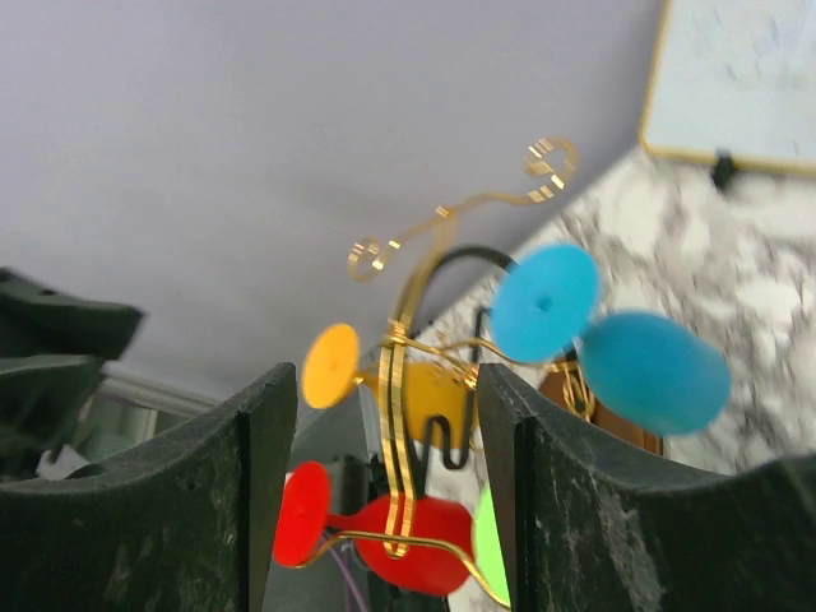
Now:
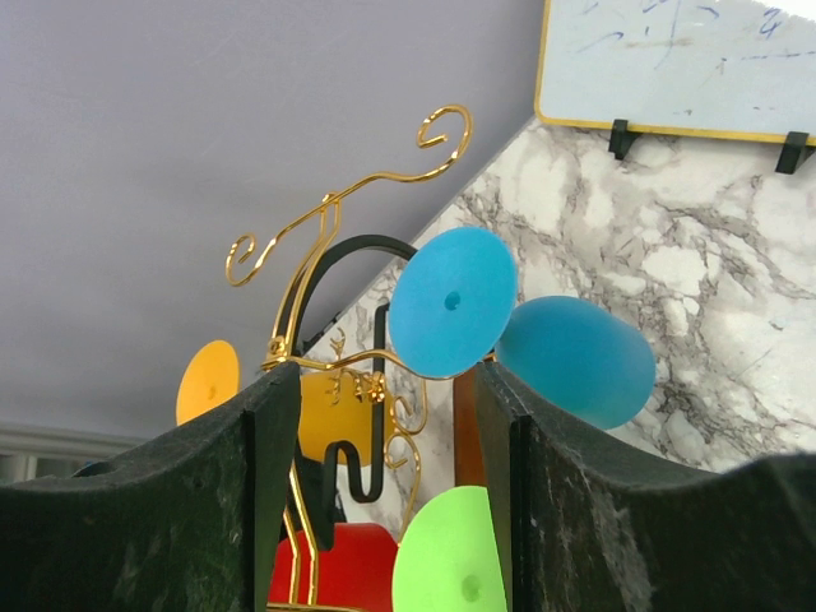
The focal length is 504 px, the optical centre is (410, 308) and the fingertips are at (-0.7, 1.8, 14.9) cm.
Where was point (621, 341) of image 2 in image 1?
[698, 356]
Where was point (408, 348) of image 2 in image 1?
[507, 339]
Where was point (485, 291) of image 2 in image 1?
[574, 299]
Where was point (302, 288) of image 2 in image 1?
[417, 284]
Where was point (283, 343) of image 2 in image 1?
[399, 327]
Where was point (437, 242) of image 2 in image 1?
[534, 255]
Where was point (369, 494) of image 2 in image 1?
[457, 462]
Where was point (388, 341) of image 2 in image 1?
[483, 338]
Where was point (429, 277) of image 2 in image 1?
[525, 282]
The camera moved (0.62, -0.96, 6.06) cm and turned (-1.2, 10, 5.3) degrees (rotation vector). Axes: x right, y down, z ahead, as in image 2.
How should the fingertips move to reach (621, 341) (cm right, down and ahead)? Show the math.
Same point in image 1: (698, 356)
Lens distortion: small, but the parallax is too slight for a reliable depth
Depth by eye: about 30.5 cm
Right of the camera = (x - centre x) * depth / focal length = (621 - 410) * 30.5 / 504 = 12.8 cm
Down from the camera = (y - centre y) * depth / focal length = (341 - 308) * 30.5 / 504 = 2.0 cm
Offset = (right, down, depth) - fingertips = (12.8, 2.0, 30.5) - (-0.7, 1.8, 14.9) = (13.5, 0.2, 15.6) cm
Between the fingers? no
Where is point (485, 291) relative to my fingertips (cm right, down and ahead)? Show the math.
Same point in image 1: (574, 299)
Lens distortion: small
With the camera's turn undone = (574, 299) rotated by (1.2, -10, -5.3) degrees = (479, 278)
Parallax in y = 278 - 291 = -13 px
Pixels from centre = 278 - 308 = -30 px
Depth = (focal length * move down - pixels from centre * move ahead) / parallax = (504 * (-0.96) - (-30) * 6.06) / (-13) = (-483.84 - (-181.8)) / (-13) = -302.04 / (-13) = 23.2 cm
Right of the camera = (x - centre x) * depth / focal length = (485 - 410) * 23.2 / 504 = 3.5 cm
Down from the camera = (y - centre y) * depth / focal length = (291 - 308) * 23.2 / 504 = -0.8 cm
Offset = (right, down, depth) - fingertips = (3.5, -0.8, 23.2) - (-0.7, 1.8, 14.9) = (4.2, -2.6, 8.3) cm
Between the fingers? no
